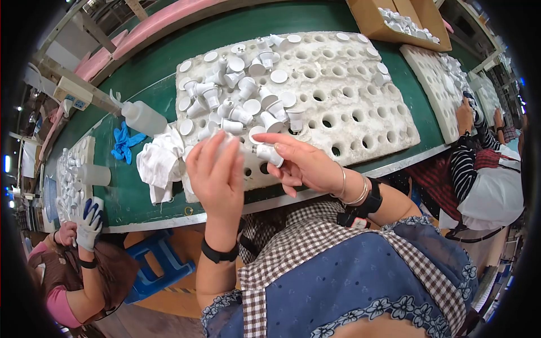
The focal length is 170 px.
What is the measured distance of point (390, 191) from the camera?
10.33 inches

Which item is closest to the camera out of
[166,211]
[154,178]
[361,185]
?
[361,185]

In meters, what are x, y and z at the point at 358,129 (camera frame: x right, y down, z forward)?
(0.175, -0.077, 0.309)

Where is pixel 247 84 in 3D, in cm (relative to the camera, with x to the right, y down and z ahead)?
(-4.6, -16.3, 30.6)

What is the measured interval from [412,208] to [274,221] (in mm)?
316

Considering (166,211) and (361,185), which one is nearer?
(361,185)

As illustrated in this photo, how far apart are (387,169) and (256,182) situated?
30.0 centimetres

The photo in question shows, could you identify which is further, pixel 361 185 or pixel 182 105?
pixel 182 105

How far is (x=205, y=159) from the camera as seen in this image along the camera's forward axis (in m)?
0.215

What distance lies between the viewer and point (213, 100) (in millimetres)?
306

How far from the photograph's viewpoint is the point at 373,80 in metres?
0.336

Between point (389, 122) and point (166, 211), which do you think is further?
point (166, 211)

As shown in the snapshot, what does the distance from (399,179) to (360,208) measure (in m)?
0.604

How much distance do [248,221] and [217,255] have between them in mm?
232

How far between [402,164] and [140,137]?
675 millimetres

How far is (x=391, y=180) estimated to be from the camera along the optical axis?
29.21 inches

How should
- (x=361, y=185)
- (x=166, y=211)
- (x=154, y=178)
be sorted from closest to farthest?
(x=361, y=185), (x=154, y=178), (x=166, y=211)

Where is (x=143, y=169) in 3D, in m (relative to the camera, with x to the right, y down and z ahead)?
(-0.271, 0.003, 0.296)

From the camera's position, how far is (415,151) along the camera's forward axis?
0.334 meters

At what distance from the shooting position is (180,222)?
0.339m

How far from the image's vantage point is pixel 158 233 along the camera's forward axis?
0.904 metres

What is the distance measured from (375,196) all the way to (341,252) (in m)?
0.123

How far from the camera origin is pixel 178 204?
34.6 cm
